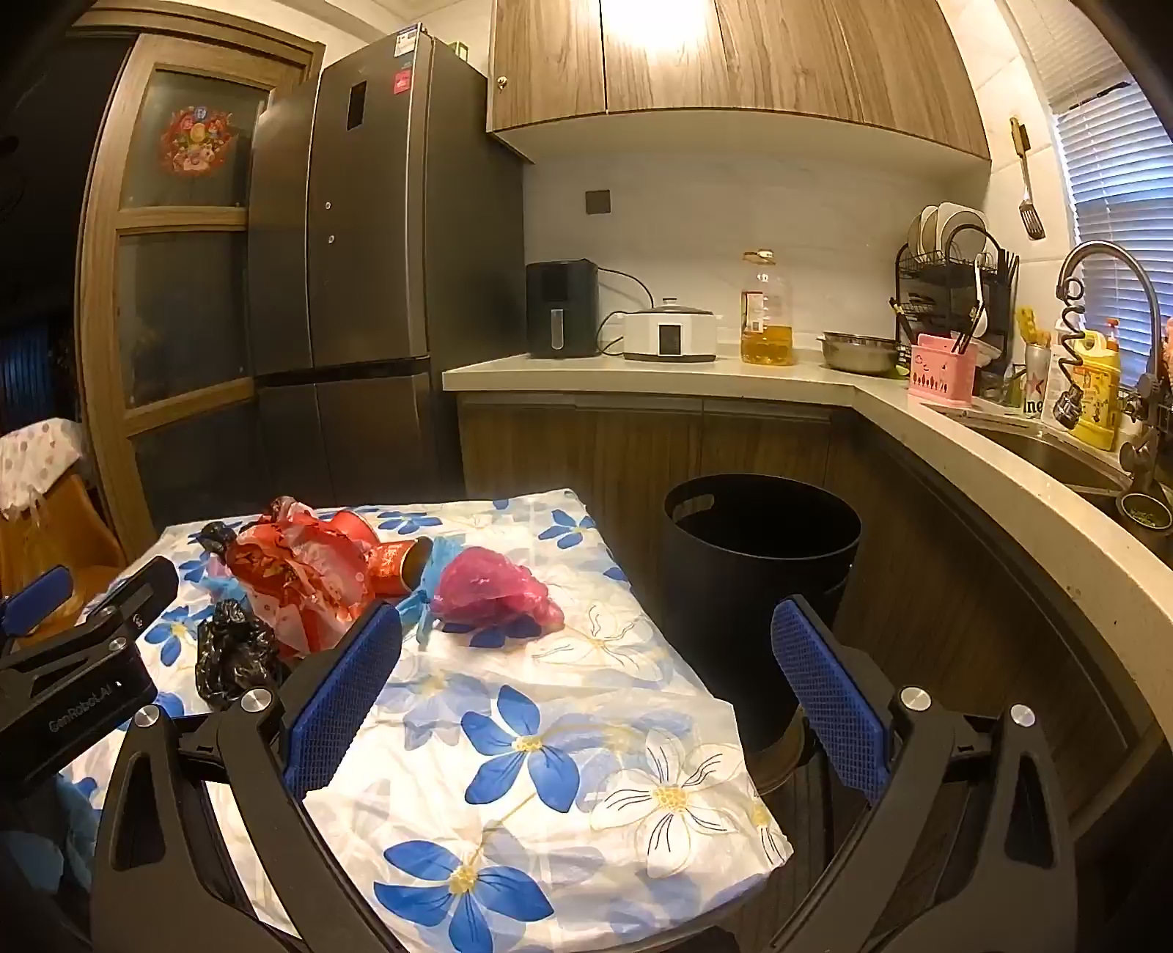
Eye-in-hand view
Would swinging the camera left bring the crumpled black bag at x=235, y=649 closer to the middle of the image?
Answer:
yes
Should someone behind the camera, looking the same way, grab the red can at x=396, y=565 with their right or left hand to avoid reaching across their body?
Answer:
left
The crumpled black bag at x=235, y=649 should sit in the middle of the final image. Adding canvas is not allowed, only trimming: which side, left or right?
Answer:
right
